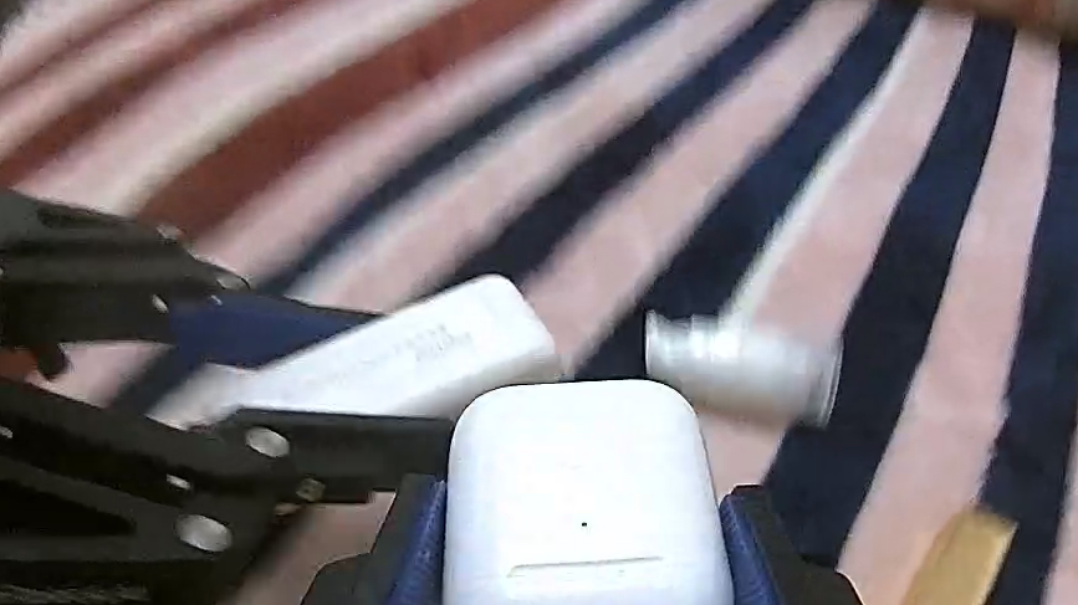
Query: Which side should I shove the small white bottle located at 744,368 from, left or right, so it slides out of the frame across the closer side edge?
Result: left
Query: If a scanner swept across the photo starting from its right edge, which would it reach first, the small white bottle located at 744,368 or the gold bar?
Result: the gold bar
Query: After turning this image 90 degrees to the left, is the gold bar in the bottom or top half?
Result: top
